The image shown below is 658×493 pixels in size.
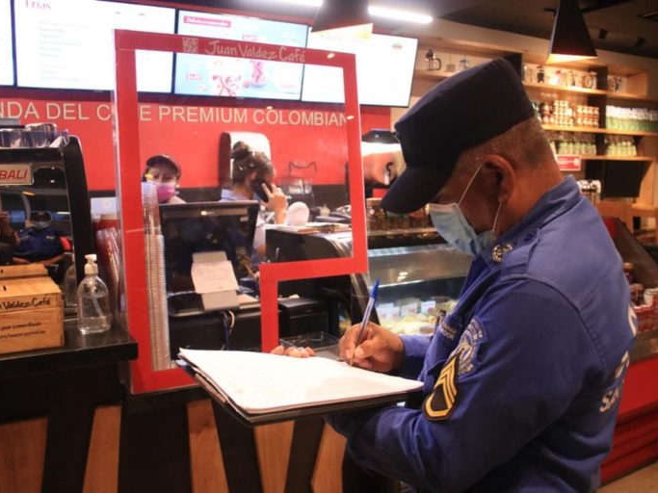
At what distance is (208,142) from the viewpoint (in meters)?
1.86

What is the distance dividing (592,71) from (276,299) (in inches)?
300

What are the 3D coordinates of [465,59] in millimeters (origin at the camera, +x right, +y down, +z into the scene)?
(1600, -2192, 6923)

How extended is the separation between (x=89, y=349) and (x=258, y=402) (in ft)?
2.32

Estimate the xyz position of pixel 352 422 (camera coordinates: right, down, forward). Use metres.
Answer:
(0.04, 0.32, 1.08)

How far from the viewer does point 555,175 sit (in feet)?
3.23

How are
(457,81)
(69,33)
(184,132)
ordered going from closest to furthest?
(457,81), (184,132), (69,33)

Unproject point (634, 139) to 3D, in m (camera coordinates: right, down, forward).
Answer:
(4.54, -1.60, 8.80)

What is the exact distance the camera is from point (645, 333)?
3.29 m

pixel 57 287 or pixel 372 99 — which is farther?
pixel 372 99

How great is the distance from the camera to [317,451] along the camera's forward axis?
2.13 metres

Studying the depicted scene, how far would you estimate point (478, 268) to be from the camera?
43.6 inches

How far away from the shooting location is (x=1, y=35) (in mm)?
4115

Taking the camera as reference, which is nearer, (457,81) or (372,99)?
(457,81)

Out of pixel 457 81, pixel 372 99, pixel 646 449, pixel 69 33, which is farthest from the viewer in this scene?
pixel 372 99

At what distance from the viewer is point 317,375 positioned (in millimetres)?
1148

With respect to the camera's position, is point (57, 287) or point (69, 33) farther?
point (69, 33)

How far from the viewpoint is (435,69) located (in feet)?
21.3

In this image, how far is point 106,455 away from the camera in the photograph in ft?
5.73

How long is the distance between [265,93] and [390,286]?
1178 millimetres

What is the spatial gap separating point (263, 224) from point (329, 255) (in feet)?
0.81

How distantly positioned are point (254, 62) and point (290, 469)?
4.59 feet

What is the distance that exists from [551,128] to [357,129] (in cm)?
591
